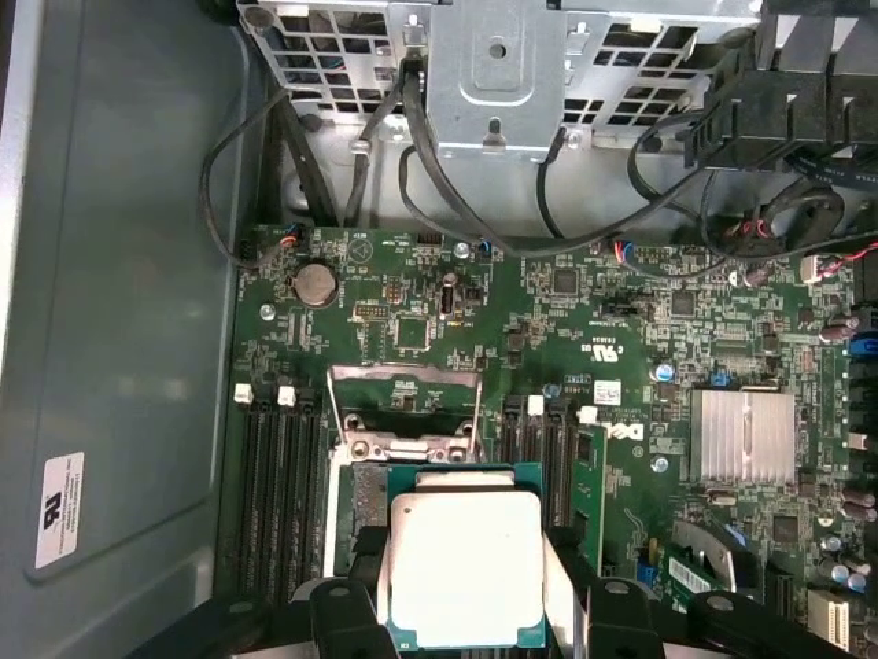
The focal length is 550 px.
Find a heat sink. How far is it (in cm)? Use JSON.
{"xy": [741, 435], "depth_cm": 25.1}
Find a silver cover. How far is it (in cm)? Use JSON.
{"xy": [467, 570], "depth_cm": 15.3}
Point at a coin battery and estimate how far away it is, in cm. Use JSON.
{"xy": [316, 284], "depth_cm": 26.4}
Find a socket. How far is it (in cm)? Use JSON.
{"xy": [362, 497], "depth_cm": 25.9}
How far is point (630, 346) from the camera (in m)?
0.266
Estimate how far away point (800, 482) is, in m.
0.257
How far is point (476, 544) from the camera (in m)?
0.153
